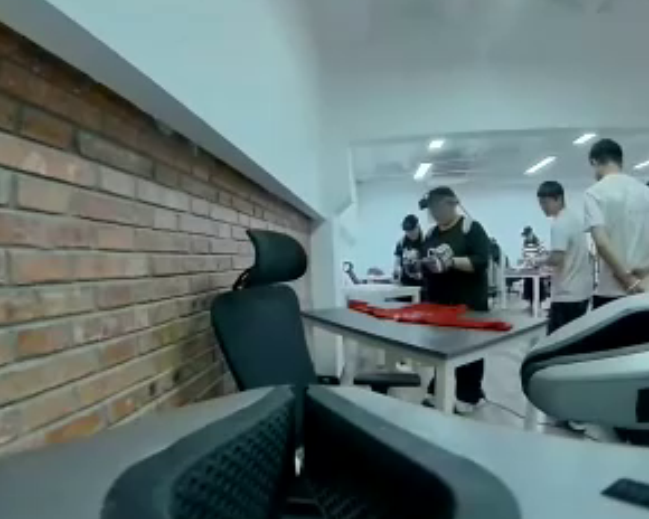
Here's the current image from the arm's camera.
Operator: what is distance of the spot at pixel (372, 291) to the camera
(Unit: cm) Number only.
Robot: 349.2
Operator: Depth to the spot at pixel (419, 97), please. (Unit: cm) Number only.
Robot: 279.1
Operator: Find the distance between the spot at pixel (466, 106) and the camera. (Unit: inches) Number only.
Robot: 108.2
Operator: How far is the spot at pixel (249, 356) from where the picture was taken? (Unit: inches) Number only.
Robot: 36.6
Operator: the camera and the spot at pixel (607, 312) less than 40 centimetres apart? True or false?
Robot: true
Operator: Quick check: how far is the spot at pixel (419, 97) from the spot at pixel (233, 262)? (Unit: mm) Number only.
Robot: 2439
